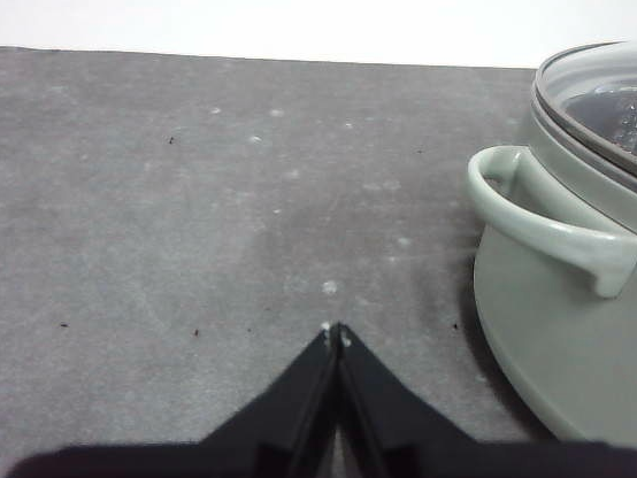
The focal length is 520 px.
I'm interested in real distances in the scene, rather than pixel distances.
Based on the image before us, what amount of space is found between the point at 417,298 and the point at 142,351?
0.536ft

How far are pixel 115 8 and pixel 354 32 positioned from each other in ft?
1.047

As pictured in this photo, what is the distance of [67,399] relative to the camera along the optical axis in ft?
0.845

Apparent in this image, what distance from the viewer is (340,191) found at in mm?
433

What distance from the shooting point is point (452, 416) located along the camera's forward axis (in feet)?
0.832

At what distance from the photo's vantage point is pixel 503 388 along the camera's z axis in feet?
0.880

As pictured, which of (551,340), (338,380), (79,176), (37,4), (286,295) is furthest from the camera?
(37,4)

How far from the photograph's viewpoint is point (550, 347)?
20.7 cm

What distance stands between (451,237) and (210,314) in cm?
18.3

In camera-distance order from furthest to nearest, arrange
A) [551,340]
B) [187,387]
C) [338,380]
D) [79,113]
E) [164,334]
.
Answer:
[79,113] > [164,334] > [187,387] > [551,340] > [338,380]

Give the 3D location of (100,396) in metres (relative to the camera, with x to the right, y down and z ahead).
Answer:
(-0.106, 0.077, 0.259)

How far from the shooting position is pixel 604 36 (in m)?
0.731

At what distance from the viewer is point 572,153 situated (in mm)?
189

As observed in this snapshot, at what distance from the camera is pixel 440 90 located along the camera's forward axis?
2.150 ft

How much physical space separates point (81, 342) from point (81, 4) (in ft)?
1.899

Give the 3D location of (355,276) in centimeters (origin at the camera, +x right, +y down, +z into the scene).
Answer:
(2.4, 2.5, 34.1)

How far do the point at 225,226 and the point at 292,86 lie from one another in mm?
314

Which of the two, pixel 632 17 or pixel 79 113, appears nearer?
pixel 79 113

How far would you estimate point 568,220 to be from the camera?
183 mm

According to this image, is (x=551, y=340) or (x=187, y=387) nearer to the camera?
(x=551, y=340)

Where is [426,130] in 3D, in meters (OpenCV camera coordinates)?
(0.113, -0.115, 0.547)

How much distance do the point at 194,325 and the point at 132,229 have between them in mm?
114

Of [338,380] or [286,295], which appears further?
[286,295]
